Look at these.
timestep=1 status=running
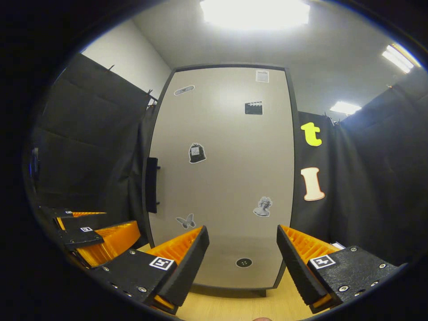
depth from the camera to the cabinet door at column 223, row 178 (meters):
0.30
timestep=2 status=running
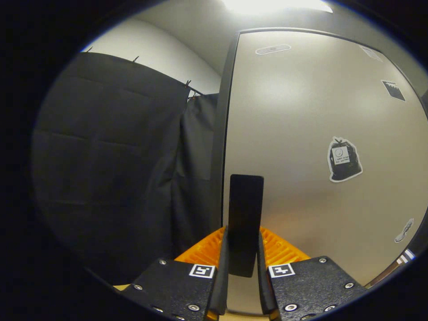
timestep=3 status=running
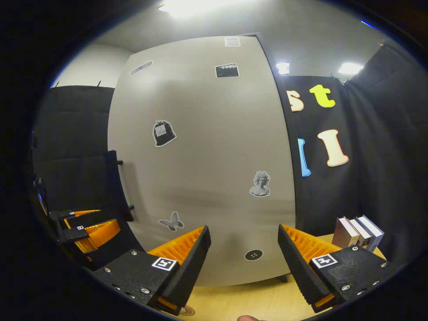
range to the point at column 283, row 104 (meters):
0.24
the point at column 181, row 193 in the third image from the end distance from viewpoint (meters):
0.32
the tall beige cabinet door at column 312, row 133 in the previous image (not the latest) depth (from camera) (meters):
0.12
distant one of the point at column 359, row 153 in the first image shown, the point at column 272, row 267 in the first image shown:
point at column 359, row 153 in the first image shown
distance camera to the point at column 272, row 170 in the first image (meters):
0.28
